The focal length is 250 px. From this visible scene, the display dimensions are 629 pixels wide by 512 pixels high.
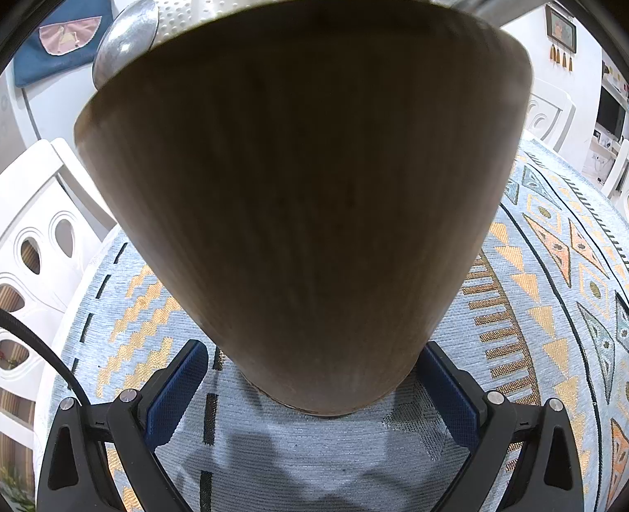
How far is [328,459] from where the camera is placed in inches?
3.21

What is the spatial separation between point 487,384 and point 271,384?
0.343 ft

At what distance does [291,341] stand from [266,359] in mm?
14

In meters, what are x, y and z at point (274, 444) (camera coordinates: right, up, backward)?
(-0.017, -0.082, -0.087)

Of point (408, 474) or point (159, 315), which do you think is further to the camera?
point (159, 315)

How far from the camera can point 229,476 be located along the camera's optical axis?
0.248 feet

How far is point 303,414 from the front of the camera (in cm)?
9.7

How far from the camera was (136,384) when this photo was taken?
106 mm

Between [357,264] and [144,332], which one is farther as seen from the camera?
[144,332]

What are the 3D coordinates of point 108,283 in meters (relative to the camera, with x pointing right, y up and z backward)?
(-0.175, -0.021, -0.162)

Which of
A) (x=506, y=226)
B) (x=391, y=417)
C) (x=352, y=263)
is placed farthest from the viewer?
(x=506, y=226)

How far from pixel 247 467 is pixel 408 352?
0.086 metres

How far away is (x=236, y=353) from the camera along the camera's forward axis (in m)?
0.068

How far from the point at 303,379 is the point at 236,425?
60 millimetres

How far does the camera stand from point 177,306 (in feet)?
0.475

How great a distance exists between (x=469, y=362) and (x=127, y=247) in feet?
0.910

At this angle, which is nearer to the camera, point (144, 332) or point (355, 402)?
point (355, 402)

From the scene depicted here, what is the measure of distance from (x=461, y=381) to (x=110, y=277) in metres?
0.250

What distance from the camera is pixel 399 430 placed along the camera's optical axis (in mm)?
87

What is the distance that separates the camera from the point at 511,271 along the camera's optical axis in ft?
0.449

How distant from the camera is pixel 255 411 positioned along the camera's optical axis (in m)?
0.099

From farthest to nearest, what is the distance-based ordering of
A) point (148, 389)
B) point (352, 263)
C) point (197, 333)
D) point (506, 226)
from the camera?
point (506, 226) > point (197, 333) > point (148, 389) > point (352, 263)

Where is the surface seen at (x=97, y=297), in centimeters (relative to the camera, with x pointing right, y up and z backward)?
(-18.2, -3.1, -15.2)
